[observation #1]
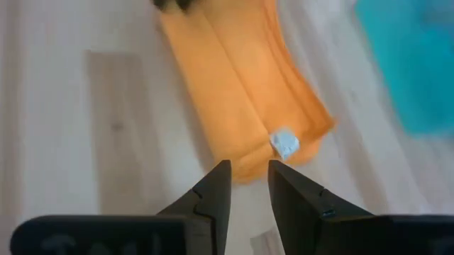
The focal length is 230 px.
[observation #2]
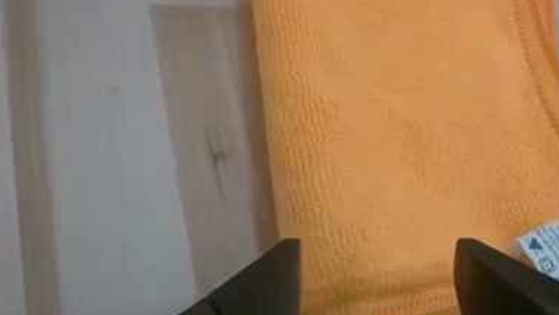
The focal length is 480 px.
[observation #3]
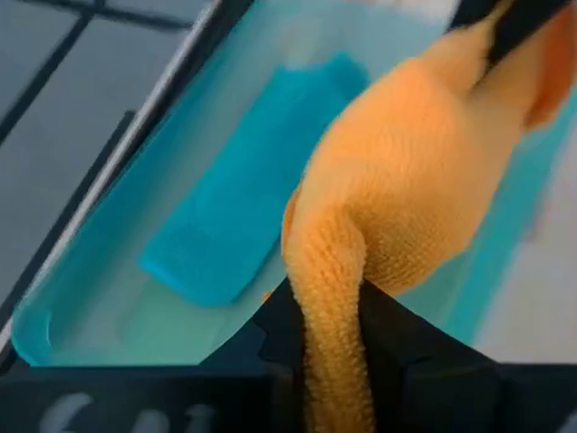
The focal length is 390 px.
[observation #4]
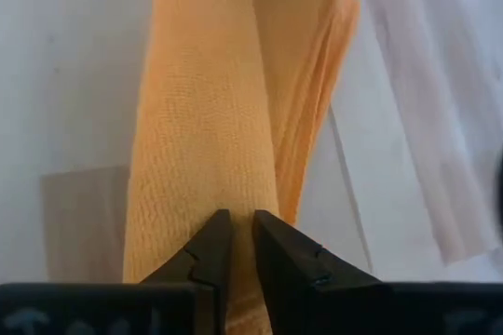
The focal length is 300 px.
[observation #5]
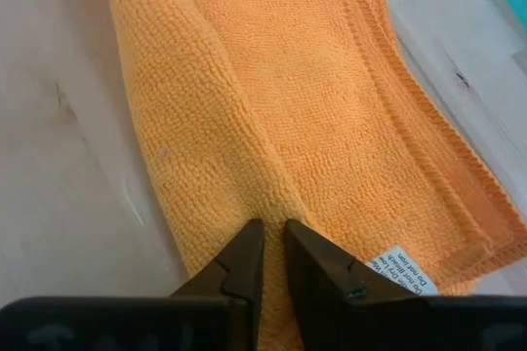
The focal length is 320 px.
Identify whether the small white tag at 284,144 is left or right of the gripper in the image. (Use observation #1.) right
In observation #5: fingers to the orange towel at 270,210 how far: approx. 0.9 centimetres
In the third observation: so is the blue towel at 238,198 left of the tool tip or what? yep
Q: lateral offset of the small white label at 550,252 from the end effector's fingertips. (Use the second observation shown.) right 6.8 centimetres
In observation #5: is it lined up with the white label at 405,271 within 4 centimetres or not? nope
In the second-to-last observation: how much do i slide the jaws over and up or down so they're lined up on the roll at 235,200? left 0.3 centimetres and up 0.9 centimetres
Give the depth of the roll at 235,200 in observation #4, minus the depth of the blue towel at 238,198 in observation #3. -13.0 centimetres
